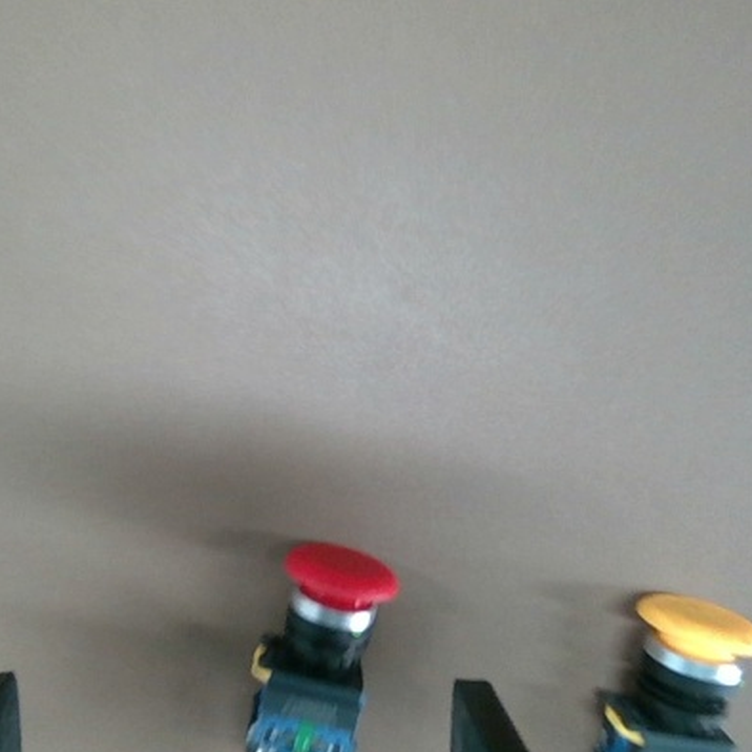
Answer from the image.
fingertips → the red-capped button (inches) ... 3.5
